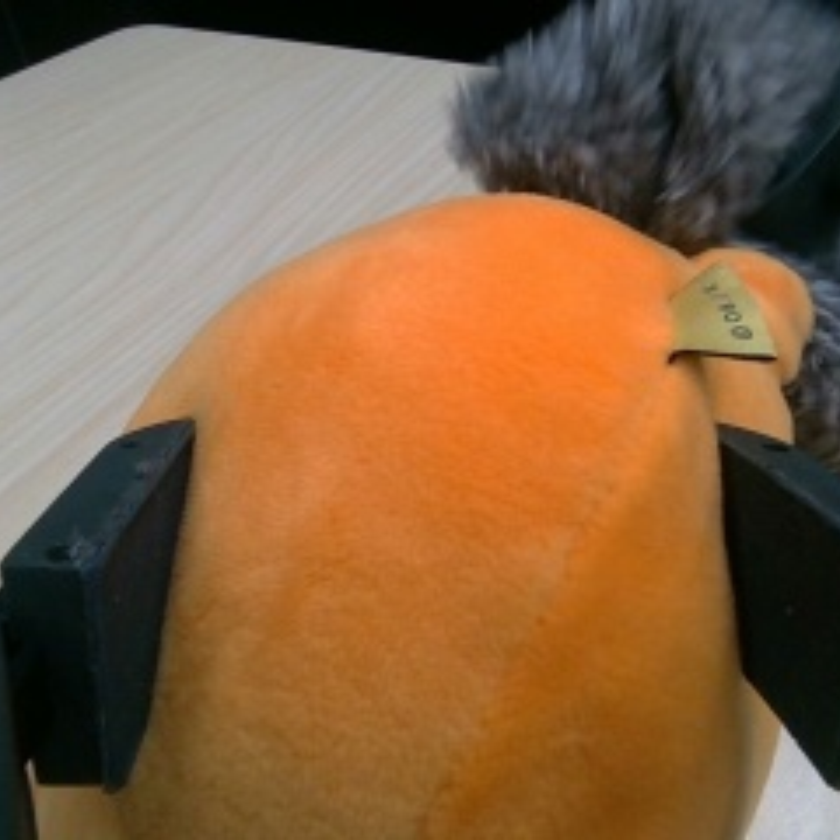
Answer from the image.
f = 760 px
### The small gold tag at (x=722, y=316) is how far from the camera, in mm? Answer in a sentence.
The depth of the small gold tag at (x=722, y=316) is 88 millimetres.

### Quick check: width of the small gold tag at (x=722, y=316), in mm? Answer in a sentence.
Edge to edge, the small gold tag at (x=722, y=316) spans 10 millimetres.

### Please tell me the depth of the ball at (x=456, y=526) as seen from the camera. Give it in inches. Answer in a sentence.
The ball at (x=456, y=526) appears at a camera distance of 3.1 inches.

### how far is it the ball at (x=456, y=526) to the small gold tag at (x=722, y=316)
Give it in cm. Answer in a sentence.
As the crow flies, the ball at (x=456, y=526) to the small gold tag at (x=722, y=316) is 4.1 centimetres.

